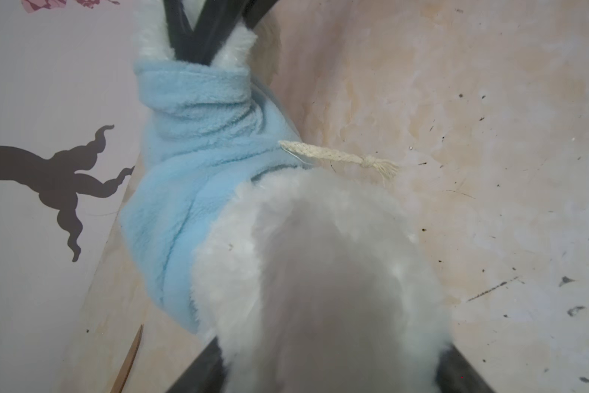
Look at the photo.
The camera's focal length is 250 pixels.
Horizontal and vertical move so the jaws point at the brown knife at pixel (123, 373)? In inches, please.
10.6 in left / 10.6 in down

Would the brown knife at pixel (123, 373) remain out ahead of the end effector after it moves 12 in forward?
no

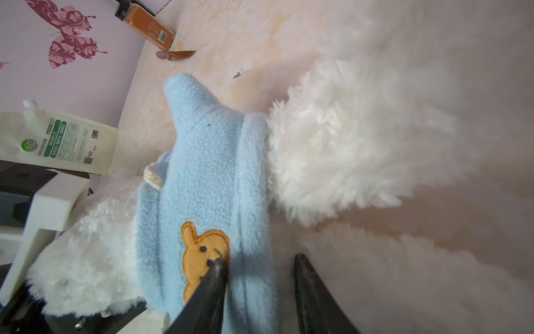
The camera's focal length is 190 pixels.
Horizontal and vertical move so the jaws point at the white fluffy plush teddy bear at pixel (345, 151)? In inches, please.
1.2 in right / 2.4 in up

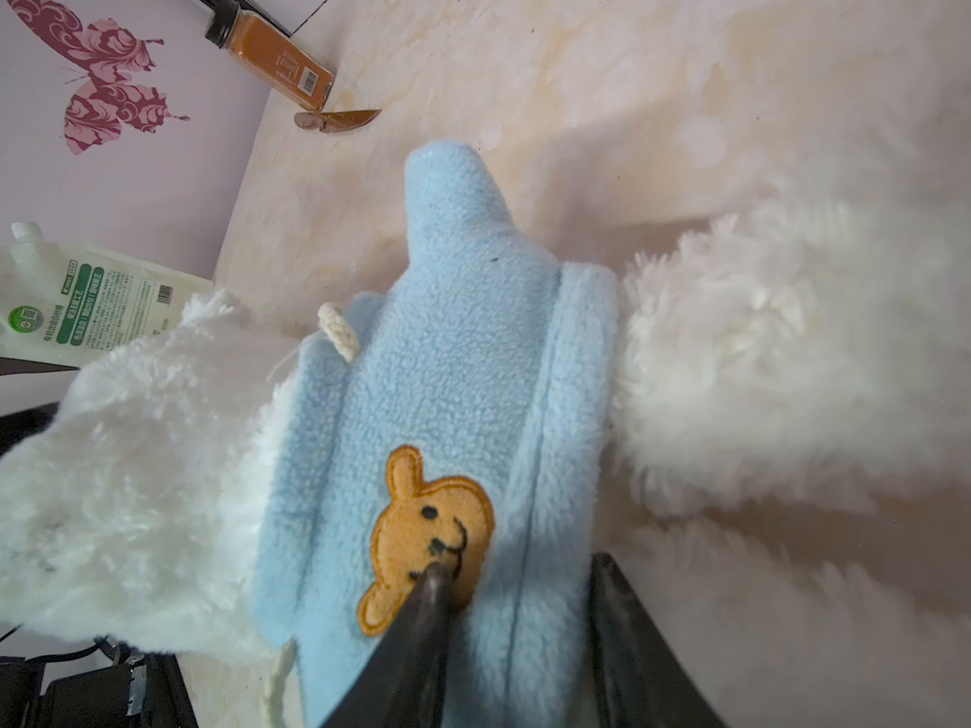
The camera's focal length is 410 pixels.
Horizontal and vertical move so the jaws point at the white fluffy plush teddy bear at pixel (932, 261)? In inches, please.
4.4 in right / 2.3 in up

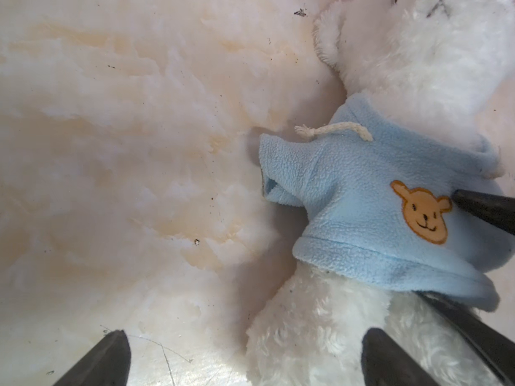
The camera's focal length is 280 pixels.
Horizontal and vertical move so the jaws point at the sleeve at pixel (287, 159)? In inches, please.
1.2 in right / 0.8 in up

